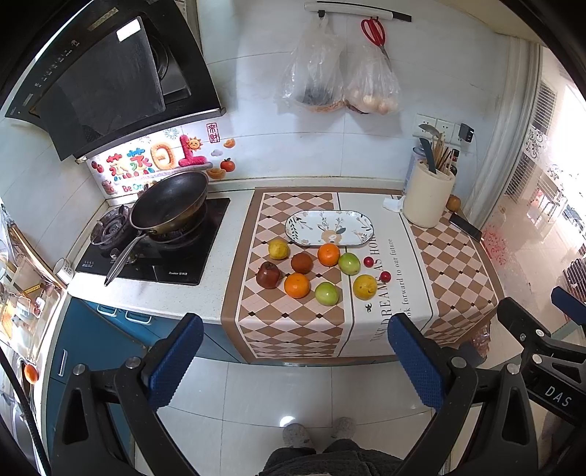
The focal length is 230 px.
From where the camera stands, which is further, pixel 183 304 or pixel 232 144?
pixel 232 144

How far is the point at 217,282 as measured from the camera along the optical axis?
60.6 cm

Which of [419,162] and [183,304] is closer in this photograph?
[183,304]

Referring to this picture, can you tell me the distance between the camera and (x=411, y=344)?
85 mm

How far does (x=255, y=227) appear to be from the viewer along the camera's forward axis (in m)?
0.74

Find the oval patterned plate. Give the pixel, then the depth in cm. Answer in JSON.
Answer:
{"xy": [307, 221], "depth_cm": 73.8}

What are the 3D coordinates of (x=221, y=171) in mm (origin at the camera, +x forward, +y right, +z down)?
(846, -301, -314)

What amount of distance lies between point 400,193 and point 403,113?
34.0 centimetres

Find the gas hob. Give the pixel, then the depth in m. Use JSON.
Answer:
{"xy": [154, 252], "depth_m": 0.686}

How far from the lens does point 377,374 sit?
1.07 metres

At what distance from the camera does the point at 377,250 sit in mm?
656

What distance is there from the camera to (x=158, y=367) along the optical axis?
2.59 inches

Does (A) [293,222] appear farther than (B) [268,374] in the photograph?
No

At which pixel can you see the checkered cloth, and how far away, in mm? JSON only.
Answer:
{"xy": [293, 329], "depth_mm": 535}

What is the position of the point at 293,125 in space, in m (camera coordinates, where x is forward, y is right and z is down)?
(0.699, -0.003, -0.428)

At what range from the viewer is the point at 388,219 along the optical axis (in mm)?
743

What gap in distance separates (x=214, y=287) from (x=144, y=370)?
22.05 inches

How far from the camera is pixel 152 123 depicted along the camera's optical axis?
574 millimetres

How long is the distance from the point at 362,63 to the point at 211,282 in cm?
77.3

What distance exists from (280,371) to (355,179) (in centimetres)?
105.5
